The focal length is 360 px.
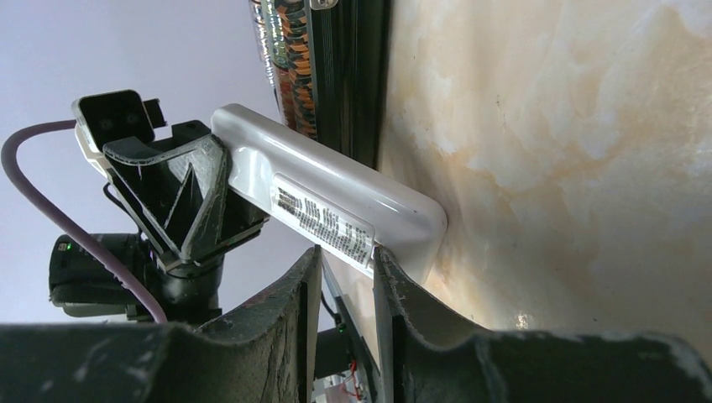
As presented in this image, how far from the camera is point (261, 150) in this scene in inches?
6.66

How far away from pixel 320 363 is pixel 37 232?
1.954ft

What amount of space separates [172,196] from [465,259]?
0.180 m

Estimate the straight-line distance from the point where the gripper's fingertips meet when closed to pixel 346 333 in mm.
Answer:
410

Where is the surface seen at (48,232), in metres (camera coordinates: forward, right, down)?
(0.674, -0.579, 0.054)

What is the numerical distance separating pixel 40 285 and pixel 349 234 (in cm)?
82.2

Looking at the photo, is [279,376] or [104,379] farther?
[279,376]

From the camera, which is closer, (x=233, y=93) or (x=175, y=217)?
(x=175, y=217)

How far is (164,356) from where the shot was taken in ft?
0.107

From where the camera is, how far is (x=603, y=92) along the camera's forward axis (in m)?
0.066

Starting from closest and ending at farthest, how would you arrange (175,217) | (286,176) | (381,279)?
(381,279)
(286,176)
(175,217)

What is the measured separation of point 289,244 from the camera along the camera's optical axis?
2.618 ft

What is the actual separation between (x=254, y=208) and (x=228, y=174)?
4.9 cm

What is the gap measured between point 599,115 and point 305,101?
14.4cm

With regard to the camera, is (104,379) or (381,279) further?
(381,279)

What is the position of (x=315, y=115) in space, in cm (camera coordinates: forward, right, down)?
(17.4, -2.0, -4.2)

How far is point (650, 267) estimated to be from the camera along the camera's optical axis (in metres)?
0.065

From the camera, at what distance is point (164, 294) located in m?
0.301

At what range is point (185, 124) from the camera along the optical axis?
27.0cm

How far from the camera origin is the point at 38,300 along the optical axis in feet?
2.277

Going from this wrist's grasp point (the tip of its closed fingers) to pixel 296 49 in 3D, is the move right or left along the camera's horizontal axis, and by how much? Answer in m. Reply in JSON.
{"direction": "left", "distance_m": 0.023}

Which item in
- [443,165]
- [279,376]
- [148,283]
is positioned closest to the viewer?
[279,376]

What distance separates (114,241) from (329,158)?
0.733 feet

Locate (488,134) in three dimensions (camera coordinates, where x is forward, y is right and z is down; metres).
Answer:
(0.105, 0.038, -0.020)

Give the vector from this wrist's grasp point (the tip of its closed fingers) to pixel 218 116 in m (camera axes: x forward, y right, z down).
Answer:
(0.034, -0.066, -0.065)

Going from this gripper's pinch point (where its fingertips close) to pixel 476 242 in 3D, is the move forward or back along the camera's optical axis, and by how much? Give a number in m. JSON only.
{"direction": "back", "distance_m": 0.023}

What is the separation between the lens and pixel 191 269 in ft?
0.899
